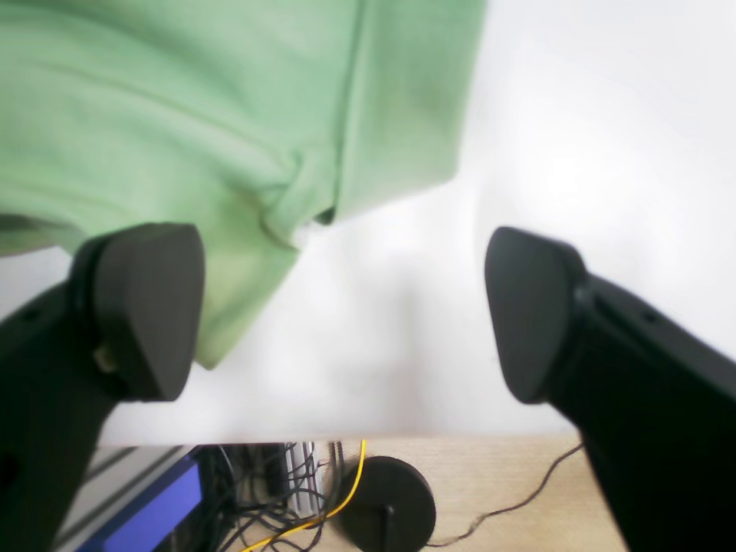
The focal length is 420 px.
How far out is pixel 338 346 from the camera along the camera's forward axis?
0.182 meters

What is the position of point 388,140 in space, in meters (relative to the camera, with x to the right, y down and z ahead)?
(0.008, -0.058, 0.181)

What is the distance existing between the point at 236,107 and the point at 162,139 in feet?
0.112

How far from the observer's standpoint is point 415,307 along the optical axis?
18.0cm

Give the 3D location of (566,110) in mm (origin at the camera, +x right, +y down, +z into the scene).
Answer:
(80, -67, 175)

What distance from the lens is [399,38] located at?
177 millimetres

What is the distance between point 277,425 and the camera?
0.598 ft

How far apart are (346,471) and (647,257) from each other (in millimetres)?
942

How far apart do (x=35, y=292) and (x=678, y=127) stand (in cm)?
28.7

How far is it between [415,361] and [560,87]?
12.7 cm

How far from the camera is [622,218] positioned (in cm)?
17.4

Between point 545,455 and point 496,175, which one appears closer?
point 496,175

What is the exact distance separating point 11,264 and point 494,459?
0.990 m

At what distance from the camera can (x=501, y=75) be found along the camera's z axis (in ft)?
0.580

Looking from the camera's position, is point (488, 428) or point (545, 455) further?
point (545, 455)

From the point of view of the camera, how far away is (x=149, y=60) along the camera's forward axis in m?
0.170

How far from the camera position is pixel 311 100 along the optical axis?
0.590ft

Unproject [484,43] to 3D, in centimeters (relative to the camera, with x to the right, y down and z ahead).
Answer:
(4.8, -9.6, 17.7)

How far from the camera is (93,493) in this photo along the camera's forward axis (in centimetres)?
30.9

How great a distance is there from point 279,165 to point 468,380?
0.121 m
